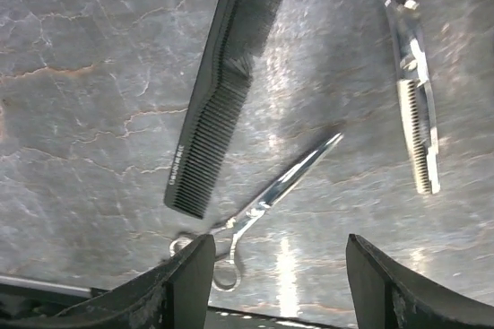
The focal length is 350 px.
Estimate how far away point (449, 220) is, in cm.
19.7
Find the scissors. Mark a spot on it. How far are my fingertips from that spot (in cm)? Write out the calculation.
Where the fingertips would meet: pixel (280, 241), depth ≈ 14.9 cm
Scissors: pixel (413, 79), depth ≈ 16.4 cm
Ahead = object depth - fingertip depth = 16.4 - 14.9 = 1.5 cm
Right of the fingertips ≈ 6.2 cm
Down from the fingertips ≈ -7.4 cm
Distance = √(ahead² + right² + down²) = √(1.5² + 6.2² + (-7.4)²) = 9.8 cm
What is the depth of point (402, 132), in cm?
17.8
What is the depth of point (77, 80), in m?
0.20
